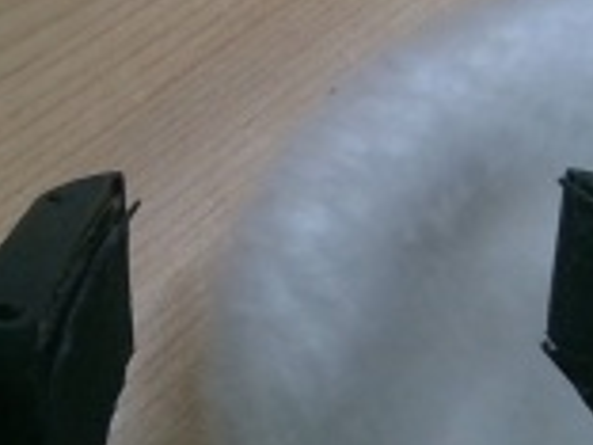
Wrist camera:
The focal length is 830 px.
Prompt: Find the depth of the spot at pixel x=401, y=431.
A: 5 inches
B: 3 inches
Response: A

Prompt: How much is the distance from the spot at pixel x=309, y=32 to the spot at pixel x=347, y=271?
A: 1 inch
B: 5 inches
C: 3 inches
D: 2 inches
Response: D

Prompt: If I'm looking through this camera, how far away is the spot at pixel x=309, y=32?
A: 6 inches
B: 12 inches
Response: A

